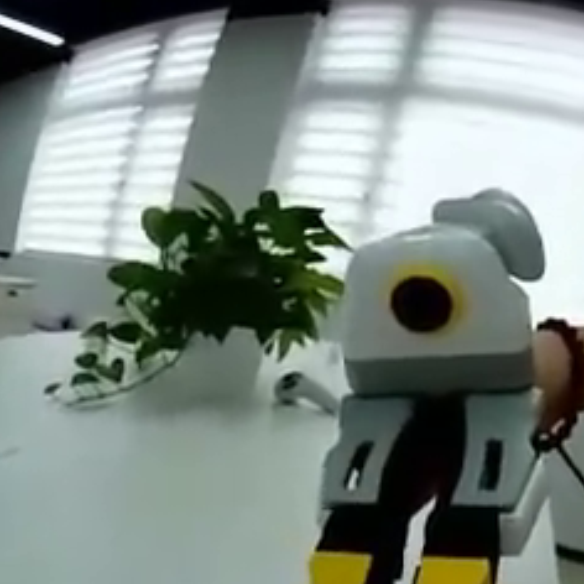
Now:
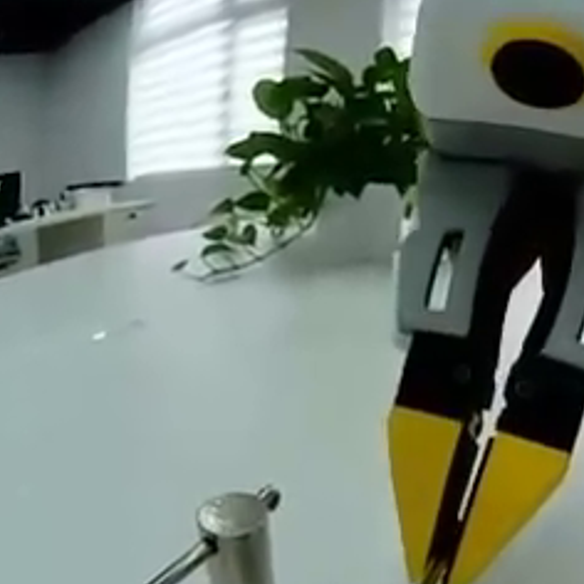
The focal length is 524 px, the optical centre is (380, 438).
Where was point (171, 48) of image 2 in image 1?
[83, 123]
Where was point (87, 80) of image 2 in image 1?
[0, 137]
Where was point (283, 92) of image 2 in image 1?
[169, 223]
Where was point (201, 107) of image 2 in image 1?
[97, 191]
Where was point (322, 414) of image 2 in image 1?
[171, 580]
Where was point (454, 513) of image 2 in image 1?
moved
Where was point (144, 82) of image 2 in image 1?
[51, 153]
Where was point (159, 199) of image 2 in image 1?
[41, 280]
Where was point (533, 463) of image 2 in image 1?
moved
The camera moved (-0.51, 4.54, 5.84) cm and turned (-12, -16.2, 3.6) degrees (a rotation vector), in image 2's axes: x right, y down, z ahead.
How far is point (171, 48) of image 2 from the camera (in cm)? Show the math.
In image 1: (83, 123)
Lens distortion: too large to triangulate
Estimated depth ≈ 278.4 cm
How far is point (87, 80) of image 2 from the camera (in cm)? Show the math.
In image 1: (0, 137)
Lens distortion: too large to triangulate
Estimated depth ≈ 326.3 cm
